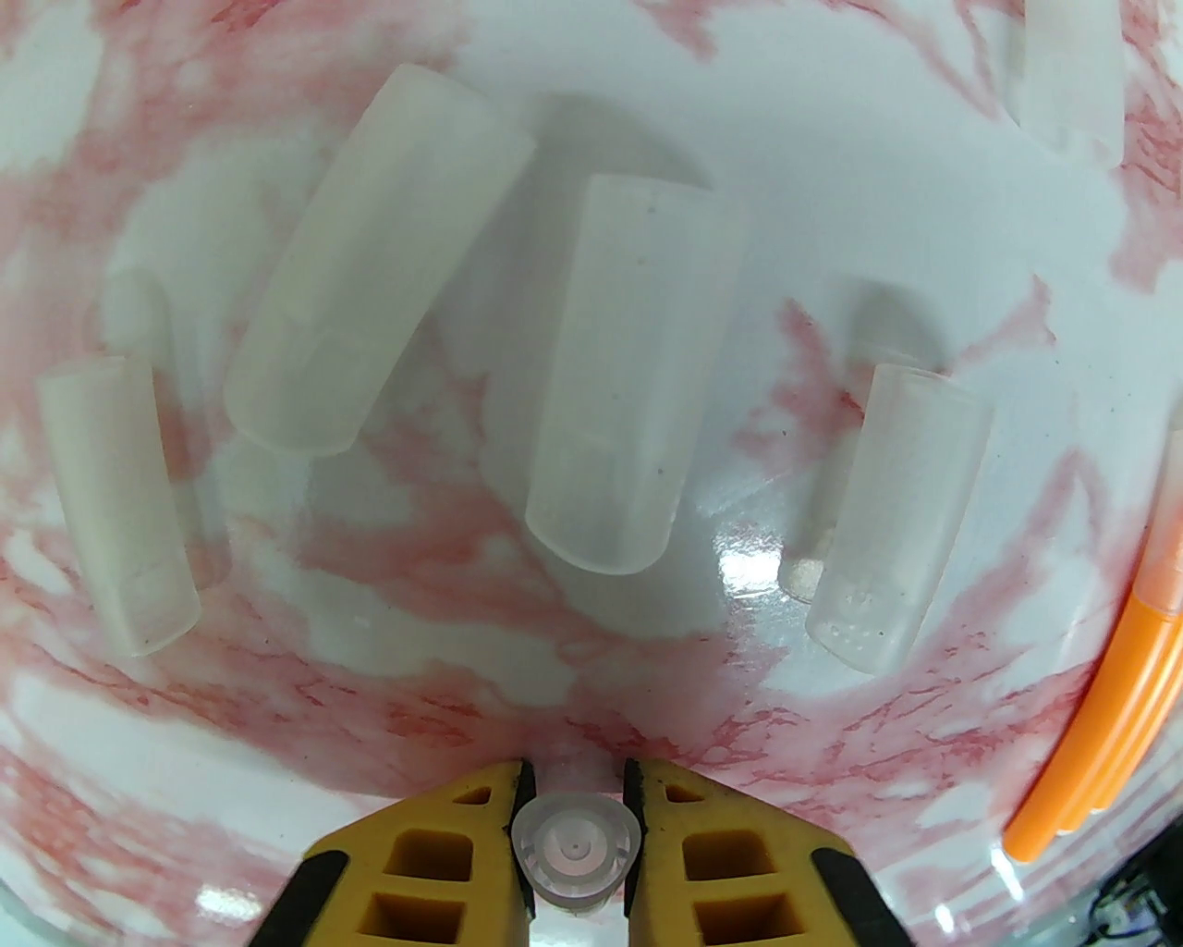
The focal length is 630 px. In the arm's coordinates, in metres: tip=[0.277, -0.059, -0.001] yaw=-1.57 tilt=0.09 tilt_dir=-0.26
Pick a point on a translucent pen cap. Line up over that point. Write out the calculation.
Translucent pen cap: at (573, 850)
Spot straight below the gripper: (543, 765)
Gap right in the image ≈ 0.003 m
Gap up in the image ≈ 0.010 m (measured in the arm's xy plane; from this camera angle, the point appears below the landing spot)
Image right, in the arm's axes = (cos(yaw), sin(yaw)) = (cos(-1.57), sin(-1.57)) = (0.001, -1.000)
Image up, in the arm's axes = (-sin(yaw), cos(yaw)) = (1.000, 0.001)
Move = gap right × image right + gap up × image up = 0.003 × (0.001, -1.000) + 0.010 × (1.000, 0.001) = (0.010, -0.003) m
Target = tip + move = (0.277, -0.059) + (0.010, -0.003) = (0.287, -0.062) m
Distance to move = √(0.010² + (-0.003)²) = 0.010 m
Lined up already (within 0.02 m)? 0.010 < 0.02, so yes
